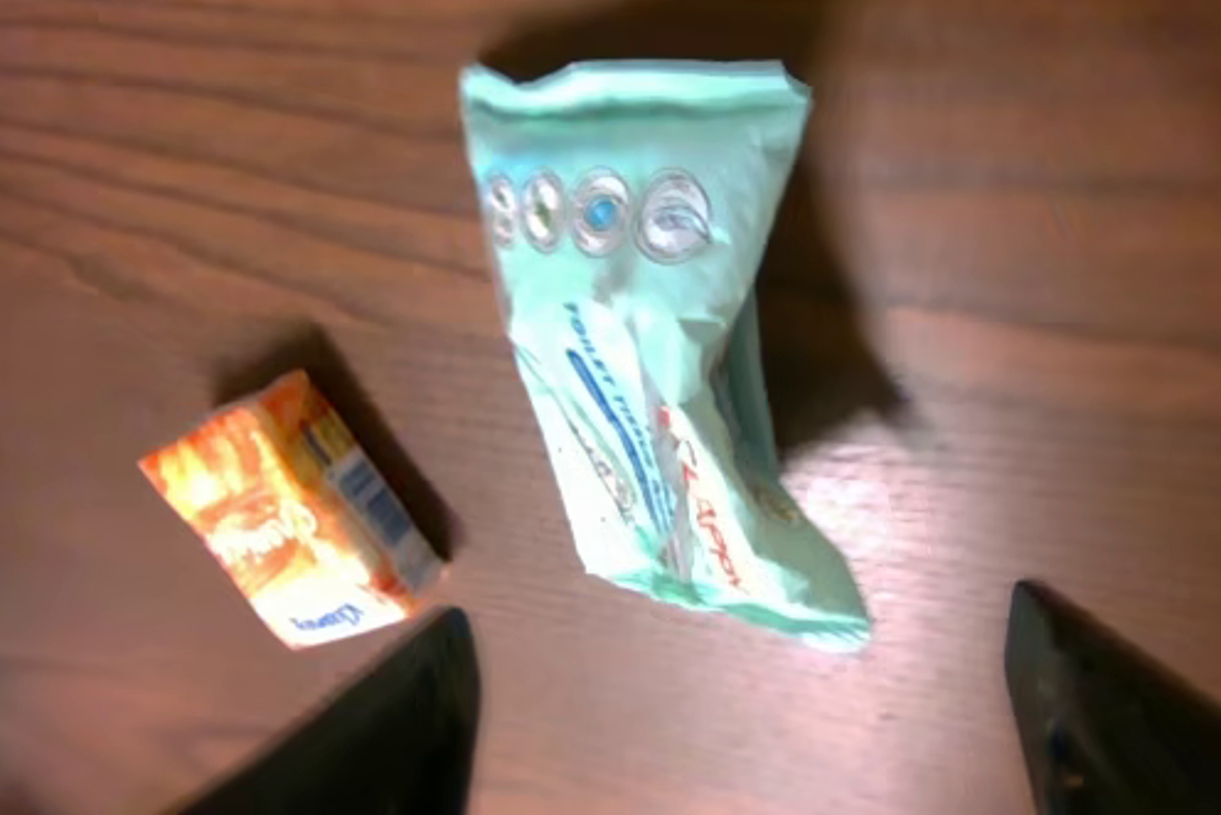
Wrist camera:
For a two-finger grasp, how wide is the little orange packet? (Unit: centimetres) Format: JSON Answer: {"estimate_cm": 5.2}
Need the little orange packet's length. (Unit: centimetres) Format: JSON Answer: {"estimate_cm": 7.4}
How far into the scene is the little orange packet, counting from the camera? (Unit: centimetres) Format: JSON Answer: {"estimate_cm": 21.2}
